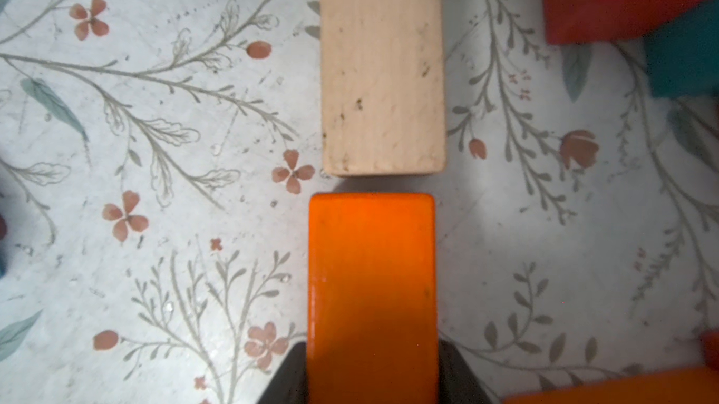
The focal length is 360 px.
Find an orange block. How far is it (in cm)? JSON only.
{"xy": [372, 307], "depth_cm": 8.1}
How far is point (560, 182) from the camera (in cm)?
10.7
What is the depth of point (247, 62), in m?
0.11
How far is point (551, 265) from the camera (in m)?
0.10
